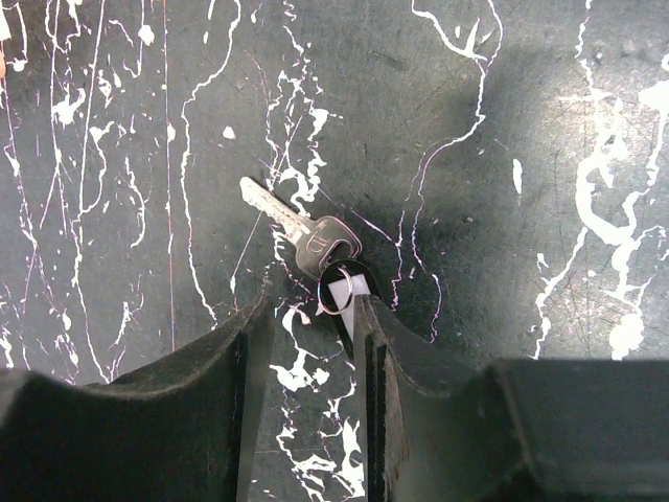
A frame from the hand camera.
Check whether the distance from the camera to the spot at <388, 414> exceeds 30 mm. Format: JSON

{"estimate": true}

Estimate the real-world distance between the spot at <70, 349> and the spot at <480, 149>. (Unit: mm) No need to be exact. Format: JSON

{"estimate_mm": 230}

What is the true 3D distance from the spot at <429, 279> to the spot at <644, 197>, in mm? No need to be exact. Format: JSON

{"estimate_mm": 67}

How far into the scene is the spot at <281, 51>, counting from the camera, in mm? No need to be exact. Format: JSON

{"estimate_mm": 139}

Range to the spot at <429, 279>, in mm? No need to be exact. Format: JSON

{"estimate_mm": 144}

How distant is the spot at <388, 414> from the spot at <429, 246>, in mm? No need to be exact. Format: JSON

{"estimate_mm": 78}

